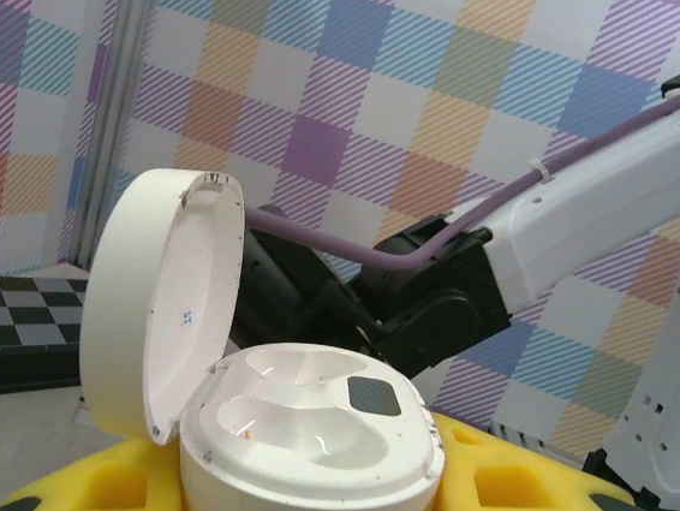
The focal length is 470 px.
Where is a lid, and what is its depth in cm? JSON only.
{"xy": [139, 388], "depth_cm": 5.9}
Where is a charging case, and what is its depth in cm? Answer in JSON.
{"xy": [312, 447], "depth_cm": 6.1}
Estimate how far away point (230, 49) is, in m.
0.72
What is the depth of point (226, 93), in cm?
73.1
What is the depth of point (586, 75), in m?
0.61
